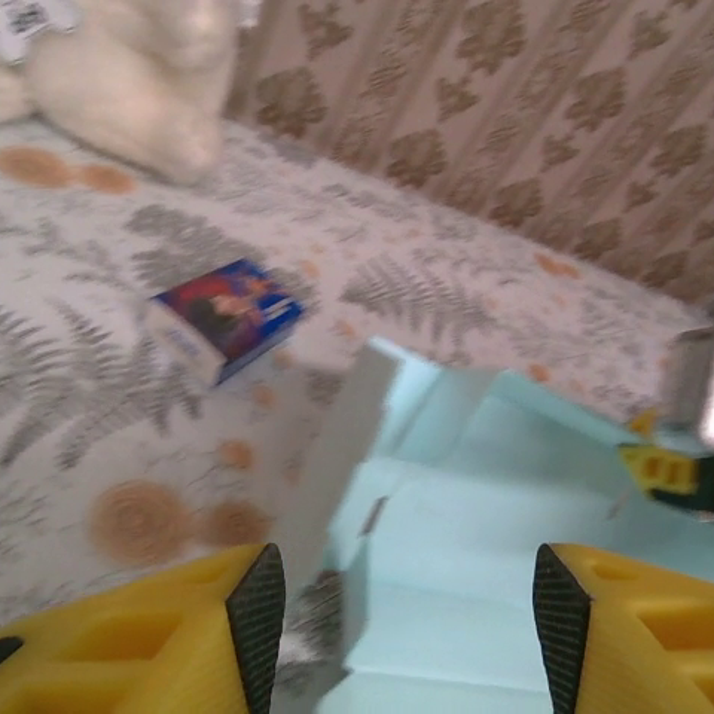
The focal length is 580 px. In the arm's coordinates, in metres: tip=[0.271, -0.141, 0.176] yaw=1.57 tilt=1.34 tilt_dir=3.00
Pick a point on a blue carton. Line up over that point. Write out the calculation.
Blue carton: at (223, 319)
Where the gripper would land: below the image
Gap right in the image ≈ -0.033 m
Gap up in the image ≈ 0.193 m
Image right, in the arm's axes = (cos(yaw), sin(yaw)) = (cos(1.57), sin(1.57)) = (0.001, 1.000)
Image up, in the arm's axes = (-sin(yaw), cos(yaw)) = (-1.000, 0.001)
Move = gap right × image right + gap up × image up = -0.033 × (0.001, 1.000) + 0.193 × (-1.000, 0.001) = (-0.193, -0.033) m
Target = tip + move = (0.271, -0.141) + (-0.193, -0.033) = (0.078, -0.174) m
Distance to move = √((-0.193)² + (-0.033)²) = 0.196 m
Lined up to begin with (within 0.02 m)? 0.196 ≥ 0.02, so no
